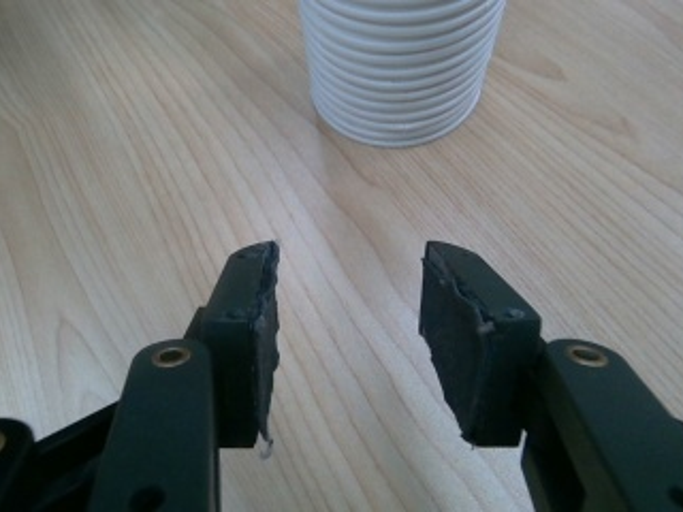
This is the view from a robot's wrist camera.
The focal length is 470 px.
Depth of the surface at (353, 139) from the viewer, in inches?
approximately 7.6 in
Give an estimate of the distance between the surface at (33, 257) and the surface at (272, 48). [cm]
approximately 14.1 cm
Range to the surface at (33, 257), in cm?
approximately 17.9 cm
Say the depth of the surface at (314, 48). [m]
approximately 0.163 m
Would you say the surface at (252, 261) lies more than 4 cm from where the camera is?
yes
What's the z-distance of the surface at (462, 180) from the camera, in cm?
approximately 18.1 cm
